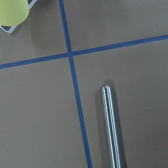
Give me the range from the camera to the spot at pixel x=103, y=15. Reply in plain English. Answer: Estimated at 17.6in.
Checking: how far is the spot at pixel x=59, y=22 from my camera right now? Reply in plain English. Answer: 17.5in.
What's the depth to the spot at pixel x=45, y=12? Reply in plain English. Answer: Around 17.5in.
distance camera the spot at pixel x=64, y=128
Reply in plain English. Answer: I'd estimate 16.9in.
